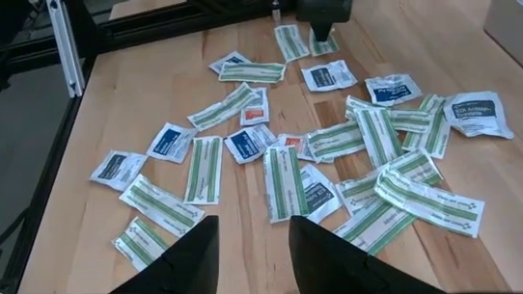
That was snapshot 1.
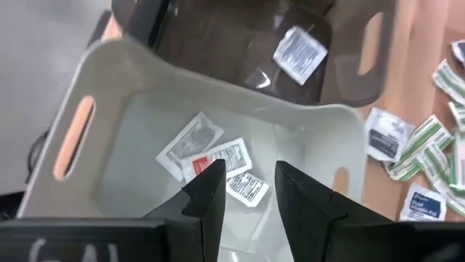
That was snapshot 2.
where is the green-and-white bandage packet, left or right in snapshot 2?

right

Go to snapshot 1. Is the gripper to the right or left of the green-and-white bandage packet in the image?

right

